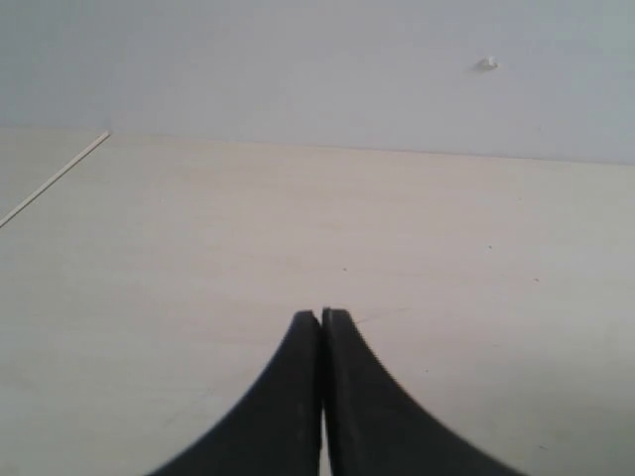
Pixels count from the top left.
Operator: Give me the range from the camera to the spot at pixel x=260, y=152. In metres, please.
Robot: About 0.666 m.
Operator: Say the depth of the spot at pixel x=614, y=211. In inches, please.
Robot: About 21.7 in.
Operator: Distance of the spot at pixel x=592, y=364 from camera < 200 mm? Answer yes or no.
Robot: No.
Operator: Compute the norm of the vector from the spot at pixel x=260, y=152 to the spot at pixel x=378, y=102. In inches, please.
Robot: About 6.8 in.
